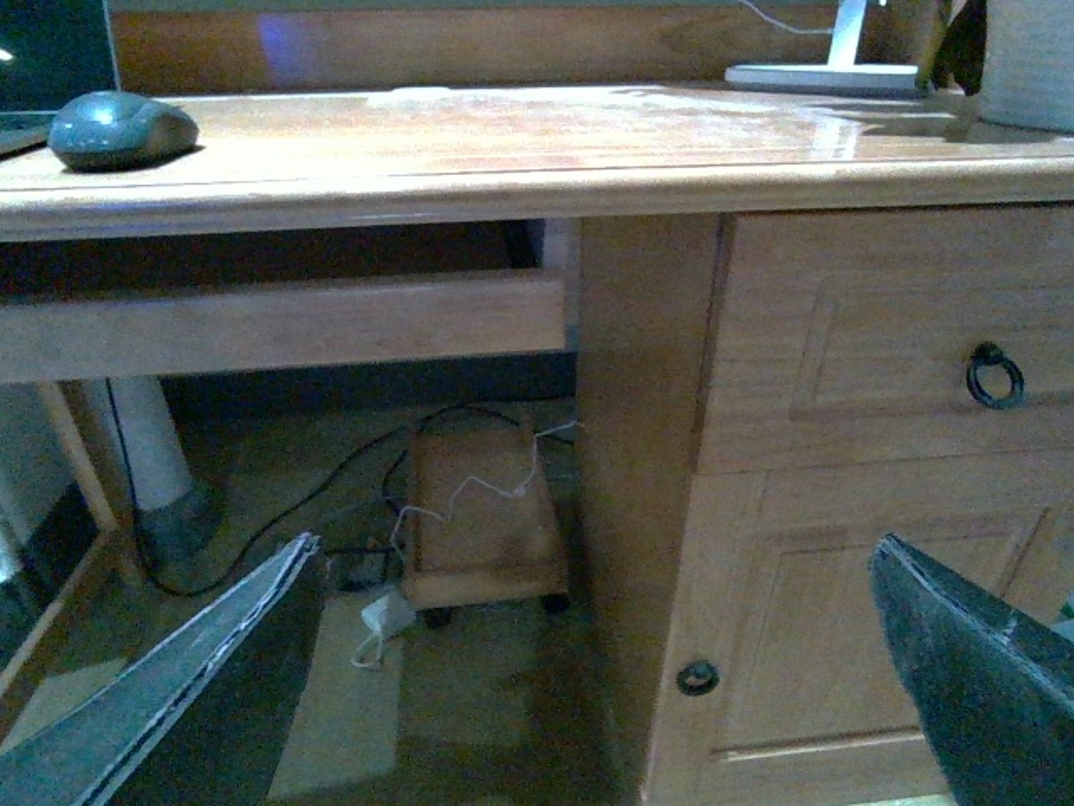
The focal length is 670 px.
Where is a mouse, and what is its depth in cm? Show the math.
Pixel: (109, 130)
Endpoints: (51, 130), (197, 130)
Apparent size = 197 - 51 = 146 px
Real size: about 8.6 cm
Depth = focal length * real size / apparent size = 670 * 8.6 / 146 = 39.5 cm
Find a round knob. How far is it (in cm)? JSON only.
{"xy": [985, 356], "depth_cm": 45.7}
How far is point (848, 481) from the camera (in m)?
0.519
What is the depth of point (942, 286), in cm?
43.2
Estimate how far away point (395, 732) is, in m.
0.910
